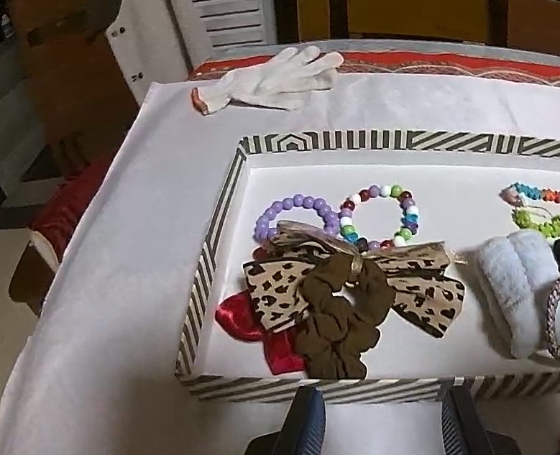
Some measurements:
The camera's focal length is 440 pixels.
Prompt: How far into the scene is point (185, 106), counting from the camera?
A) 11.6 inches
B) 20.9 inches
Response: B

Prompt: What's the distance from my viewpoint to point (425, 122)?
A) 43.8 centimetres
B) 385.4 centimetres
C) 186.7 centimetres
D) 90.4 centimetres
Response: A

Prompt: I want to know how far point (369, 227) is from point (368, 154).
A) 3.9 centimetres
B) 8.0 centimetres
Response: B

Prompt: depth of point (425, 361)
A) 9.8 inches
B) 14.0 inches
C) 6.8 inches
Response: A

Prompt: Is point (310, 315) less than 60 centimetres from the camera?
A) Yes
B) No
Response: A

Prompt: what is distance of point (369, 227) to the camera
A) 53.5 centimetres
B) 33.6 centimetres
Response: B

